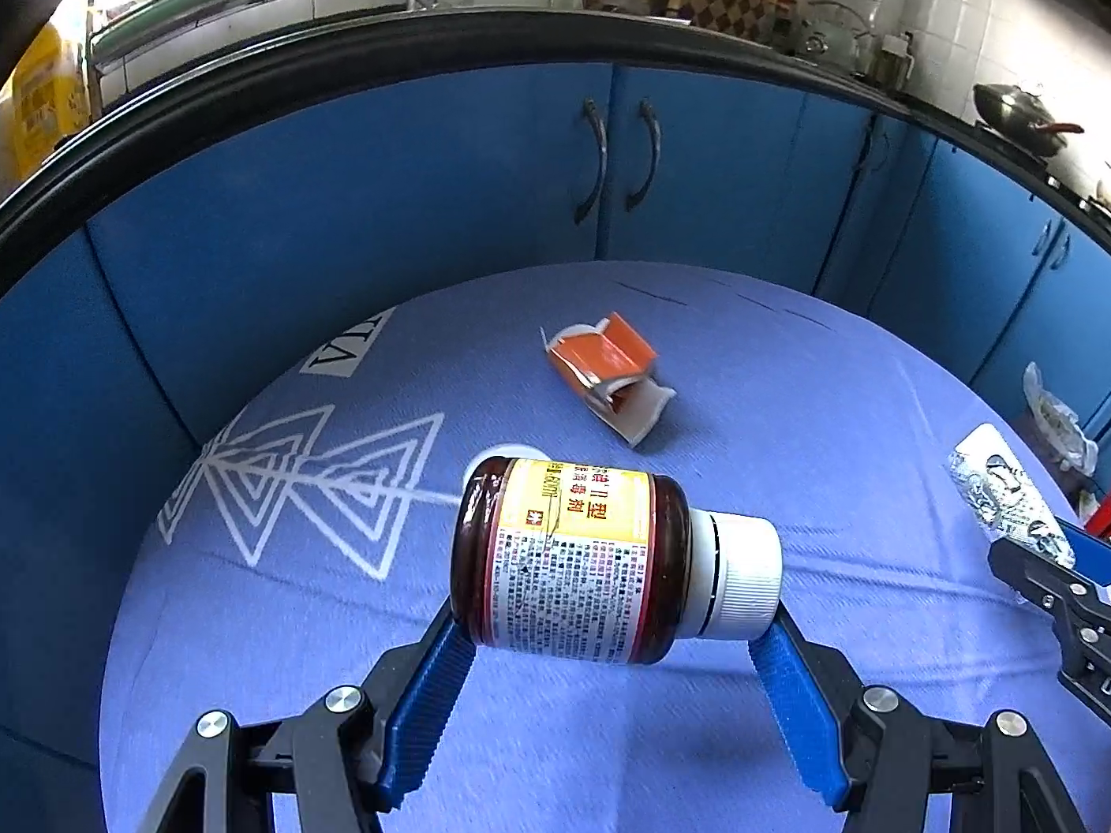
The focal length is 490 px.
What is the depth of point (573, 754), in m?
0.142
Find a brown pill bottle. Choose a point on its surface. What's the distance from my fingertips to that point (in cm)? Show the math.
Where the fingertips would meet: pixel (610, 615), depth ≈ 13.1 cm
Brown pill bottle: pixel (580, 562), depth ≈ 8.8 cm
Ahead = object depth − fingertip depth = 8.8 − 13.1 = -4.3 cm
Right of the fingertips ≈ -0.5 cm
Down from the fingertips ≈ -2.1 cm
Straight-line distance = √(ahead² + right² + down²) = √((-4.3)² + (-0.5)² + (-2.1)²) = 4.8 cm
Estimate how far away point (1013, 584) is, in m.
0.143
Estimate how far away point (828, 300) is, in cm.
111.7
